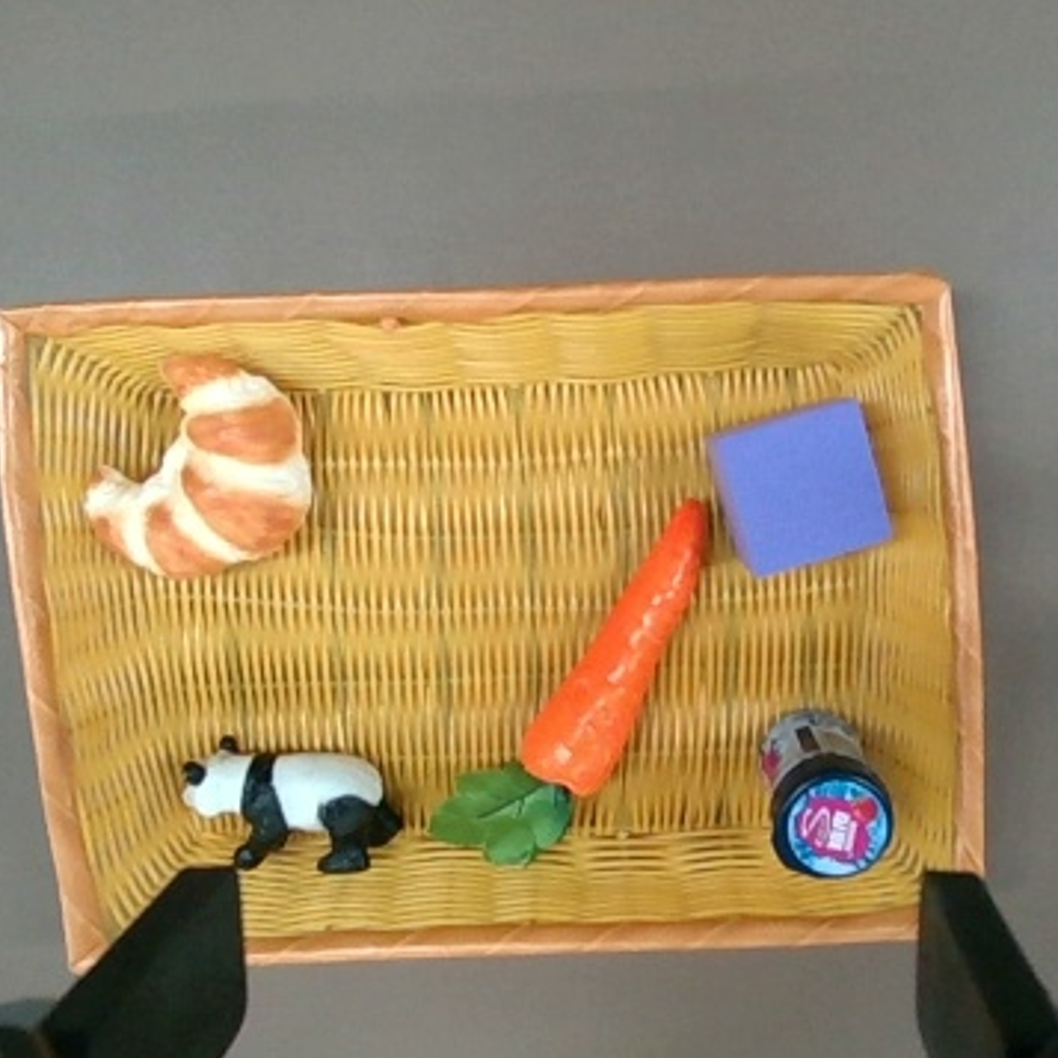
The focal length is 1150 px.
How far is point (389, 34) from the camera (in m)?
0.52
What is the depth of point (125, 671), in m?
0.52
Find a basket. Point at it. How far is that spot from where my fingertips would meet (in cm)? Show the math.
Where the fingertips would meet: pixel (580, 939), depth ≈ 16.4 cm
Basket: pixel (502, 434), depth ≈ 53.1 cm
Ahead = object depth - fingertip depth = 53.1 - 16.4 = 36.7 cm
Right of the fingertips ≈ -5.9 cm
Down from the fingertips ≈ -9.5 cm
Straight-line distance = √(ahead² + right² + down²) = √(36.7² + (-5.9)² + (-9.5)²) = 38.4 cm
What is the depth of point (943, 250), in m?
0.53
